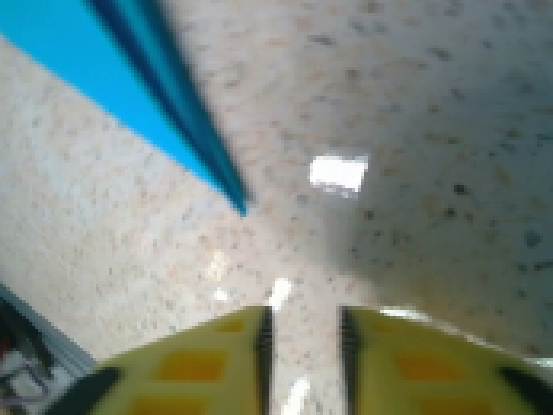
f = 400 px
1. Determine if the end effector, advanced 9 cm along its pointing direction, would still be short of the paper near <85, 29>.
no
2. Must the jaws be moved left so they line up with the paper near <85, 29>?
yes
